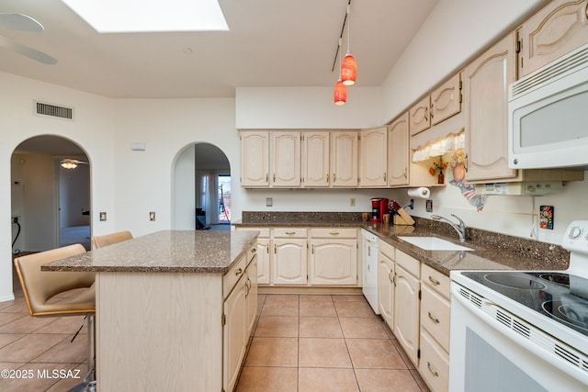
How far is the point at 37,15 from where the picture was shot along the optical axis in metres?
2.01

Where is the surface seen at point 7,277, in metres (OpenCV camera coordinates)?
(-3.37, 0.96, 2.90)

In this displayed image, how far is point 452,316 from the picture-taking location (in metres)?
1.18

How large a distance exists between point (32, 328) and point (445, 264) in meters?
3.50

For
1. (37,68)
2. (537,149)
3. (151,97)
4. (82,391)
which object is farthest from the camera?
(151,97)

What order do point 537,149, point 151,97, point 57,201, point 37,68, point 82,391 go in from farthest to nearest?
point 57,201
point 151,97
point 37,68
point 82,391
point 537,149

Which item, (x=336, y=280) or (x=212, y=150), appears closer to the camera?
(x=336, y=280)

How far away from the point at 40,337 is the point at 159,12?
3038 mm

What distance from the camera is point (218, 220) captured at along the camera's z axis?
30.9ft

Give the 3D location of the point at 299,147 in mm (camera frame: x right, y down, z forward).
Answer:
(67, -650, 3291)

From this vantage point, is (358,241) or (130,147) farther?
(130,147)

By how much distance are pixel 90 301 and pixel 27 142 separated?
4.84 metres

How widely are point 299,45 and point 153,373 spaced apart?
272cm

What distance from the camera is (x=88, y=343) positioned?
5.02 ft

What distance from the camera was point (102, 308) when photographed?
1.26 meters

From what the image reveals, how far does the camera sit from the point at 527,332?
0.74m

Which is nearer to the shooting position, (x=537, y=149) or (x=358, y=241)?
(x=537, y=149)

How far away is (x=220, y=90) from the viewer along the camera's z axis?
3426 millimetres

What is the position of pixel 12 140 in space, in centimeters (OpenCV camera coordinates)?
(-340, -68, 297)

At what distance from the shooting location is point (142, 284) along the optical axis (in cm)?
126

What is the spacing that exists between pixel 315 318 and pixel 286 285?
26.5 inches

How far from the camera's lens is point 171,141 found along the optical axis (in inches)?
146

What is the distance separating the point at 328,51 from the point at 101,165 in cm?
351
